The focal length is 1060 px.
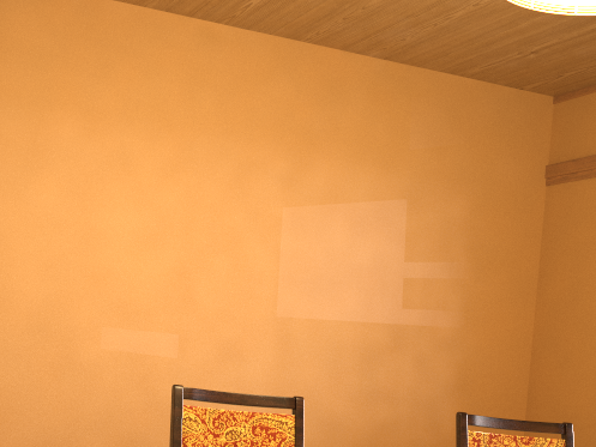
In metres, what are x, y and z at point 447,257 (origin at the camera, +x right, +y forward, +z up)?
(0.89, 6.50, -0.21)

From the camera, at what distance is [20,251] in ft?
17.6

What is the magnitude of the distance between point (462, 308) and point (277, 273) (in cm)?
123

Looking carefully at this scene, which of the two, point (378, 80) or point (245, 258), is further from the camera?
point (378, 80)

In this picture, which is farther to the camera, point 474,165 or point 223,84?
point 474,165

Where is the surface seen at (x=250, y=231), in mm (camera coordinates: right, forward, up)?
(-268, 5955, -47)

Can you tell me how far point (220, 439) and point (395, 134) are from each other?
3.26 metres

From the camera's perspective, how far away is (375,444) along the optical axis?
6.19m

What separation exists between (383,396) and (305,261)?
3.03 ft

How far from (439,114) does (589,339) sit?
5.17ft

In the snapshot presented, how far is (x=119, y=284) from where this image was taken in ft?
18.4

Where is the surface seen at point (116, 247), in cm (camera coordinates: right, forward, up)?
(-96, 561, -12)

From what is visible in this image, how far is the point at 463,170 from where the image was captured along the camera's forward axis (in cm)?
660

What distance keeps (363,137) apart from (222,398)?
3035mm

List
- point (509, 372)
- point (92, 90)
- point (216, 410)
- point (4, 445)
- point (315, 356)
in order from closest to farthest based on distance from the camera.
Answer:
point (216, 410) < point (4, 445) < point (92, 90) < point (315, 356) < point (509, 372)

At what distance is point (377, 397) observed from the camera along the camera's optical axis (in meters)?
6.22

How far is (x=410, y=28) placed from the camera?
19.1ft

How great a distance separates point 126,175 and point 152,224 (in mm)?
298

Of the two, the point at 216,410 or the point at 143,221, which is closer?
the point at 216,410

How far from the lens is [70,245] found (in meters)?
5.50

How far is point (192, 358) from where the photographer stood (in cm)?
574

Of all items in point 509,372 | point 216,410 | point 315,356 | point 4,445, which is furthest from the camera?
point 509,372

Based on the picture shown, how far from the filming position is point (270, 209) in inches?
237
